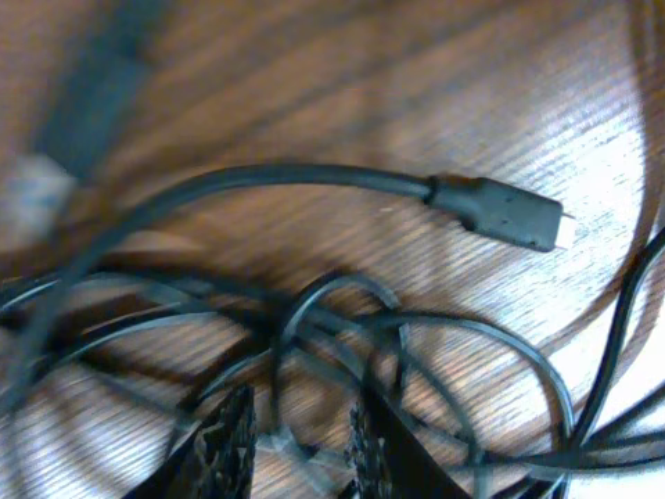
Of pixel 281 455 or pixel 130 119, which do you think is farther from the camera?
pixel 281 455

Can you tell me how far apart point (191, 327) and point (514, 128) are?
88 mm

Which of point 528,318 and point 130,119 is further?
point 528,318

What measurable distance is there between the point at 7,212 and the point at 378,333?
86mm

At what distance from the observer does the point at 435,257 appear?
0.360 feet

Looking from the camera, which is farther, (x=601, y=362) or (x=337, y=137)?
(x=601, y=362)

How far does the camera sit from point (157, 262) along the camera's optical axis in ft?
0.321

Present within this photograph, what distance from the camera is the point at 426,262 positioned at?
109 millimetres

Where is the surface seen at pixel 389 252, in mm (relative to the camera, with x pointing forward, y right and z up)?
(107, 13, -1)

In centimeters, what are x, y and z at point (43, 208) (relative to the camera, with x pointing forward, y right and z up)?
(9.1, -6.0, 0.9)

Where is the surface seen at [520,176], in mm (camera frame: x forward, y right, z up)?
(109, 45, 17)

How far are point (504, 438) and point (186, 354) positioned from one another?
90 millimetres

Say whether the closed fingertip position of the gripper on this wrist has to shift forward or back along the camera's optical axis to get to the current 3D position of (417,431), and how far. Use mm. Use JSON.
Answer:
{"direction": "forward", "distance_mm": 25}

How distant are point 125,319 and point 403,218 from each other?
0.221 feet

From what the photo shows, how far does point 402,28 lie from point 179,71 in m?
0.048

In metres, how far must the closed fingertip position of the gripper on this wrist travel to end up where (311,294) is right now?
0.025

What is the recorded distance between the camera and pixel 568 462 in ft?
0.418

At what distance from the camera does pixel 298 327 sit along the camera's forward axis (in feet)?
0.342

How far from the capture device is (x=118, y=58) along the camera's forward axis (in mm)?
87

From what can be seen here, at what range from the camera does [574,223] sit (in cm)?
11.1

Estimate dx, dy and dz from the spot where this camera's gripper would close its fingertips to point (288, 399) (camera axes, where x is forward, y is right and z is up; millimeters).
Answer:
(16, -6, -3)

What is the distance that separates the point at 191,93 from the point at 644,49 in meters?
0.104

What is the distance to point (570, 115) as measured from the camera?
0.353ft

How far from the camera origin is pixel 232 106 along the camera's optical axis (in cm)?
9.3

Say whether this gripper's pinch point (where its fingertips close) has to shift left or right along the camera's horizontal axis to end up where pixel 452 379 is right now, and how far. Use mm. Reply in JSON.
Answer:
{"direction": "right", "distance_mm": 36}
